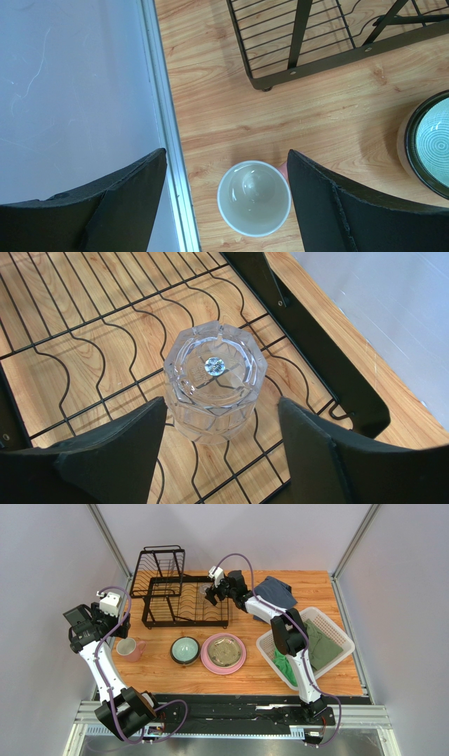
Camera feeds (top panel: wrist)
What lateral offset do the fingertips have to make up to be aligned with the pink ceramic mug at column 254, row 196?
40 mm right.
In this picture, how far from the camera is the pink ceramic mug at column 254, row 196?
341 mm.
